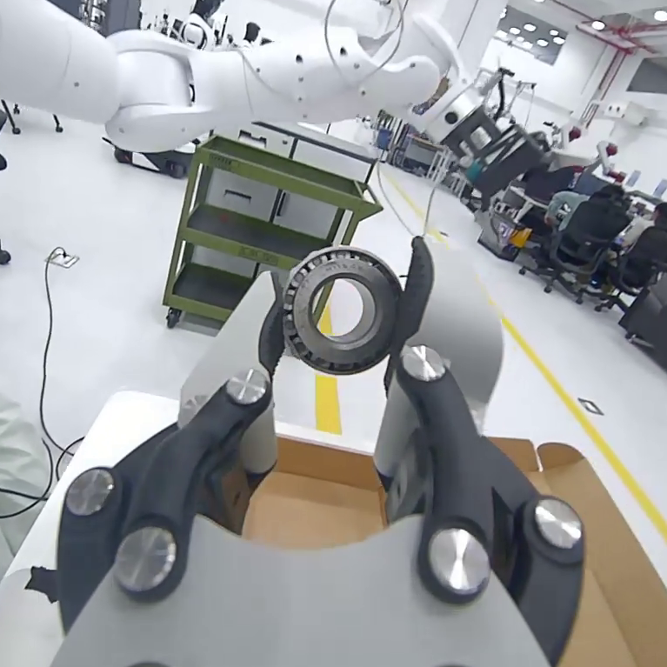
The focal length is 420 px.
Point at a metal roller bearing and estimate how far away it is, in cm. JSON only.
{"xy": [352, 353], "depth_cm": 12.3}
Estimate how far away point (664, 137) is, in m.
4.99
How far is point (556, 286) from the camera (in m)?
3.86
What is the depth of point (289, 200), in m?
1.87
